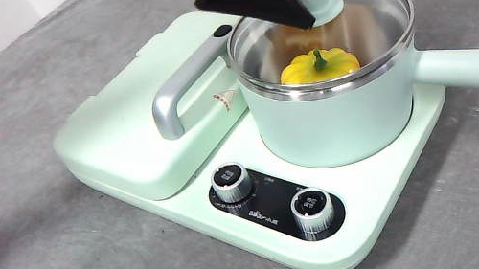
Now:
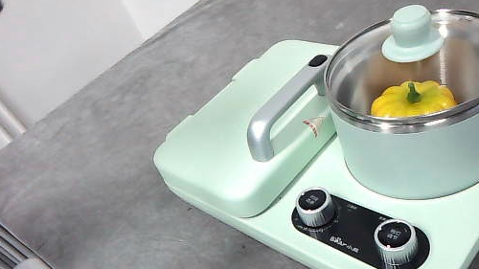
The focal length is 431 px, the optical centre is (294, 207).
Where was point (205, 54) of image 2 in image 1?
[108, 31]
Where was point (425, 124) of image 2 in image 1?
[332, 89]
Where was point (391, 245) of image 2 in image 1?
[308, 213]
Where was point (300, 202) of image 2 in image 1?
[215, 179]
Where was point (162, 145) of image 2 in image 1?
[62, 130]
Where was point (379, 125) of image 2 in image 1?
[289, 94]
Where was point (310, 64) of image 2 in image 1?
[215, 35]
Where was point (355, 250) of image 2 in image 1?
[275, 222]
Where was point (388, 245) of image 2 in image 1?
[305, 214]
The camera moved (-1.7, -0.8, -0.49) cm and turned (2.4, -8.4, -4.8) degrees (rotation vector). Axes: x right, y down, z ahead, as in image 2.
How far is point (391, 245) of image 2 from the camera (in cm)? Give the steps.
In image 1: (308, 213)
Lens distortion: small
Without the rotation = (308, 213) rotated by (-2.4, 8.4, 4.8) degrees = (371, 235)
Disparity in x = 371 − 391 = -20 px
Pixels from centre = 371 − 294 = 77 px
Depth = (focal length × move right − pixels from centre × move ahead) / disparity = (431 × (-1.7) − 77 × (-0.49)) / (-20) = (-732.7 − (-37.73)) / (-20) = -694.97 / (-20) = 34.7 cm
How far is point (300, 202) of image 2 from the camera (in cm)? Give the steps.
In image 1: (215, 179)
Lens distortion: small
Without the rotation = (215, 179) rotated by (-2.4, 8.4, 4.8) degrees = (281, 194)
Disparity in x = 281 − 300 = -19 px
Pixels from centre = 281 − 294 = -13 px
Depth = (focal length × move right − pixels from centre × move ahead) / disparity = (431 × (-1.7) − (-13) × (-0.49)) / (-19) = (-732.7 − 6.37) / (-19) = -739.07 / (-19) = 38.9 cm
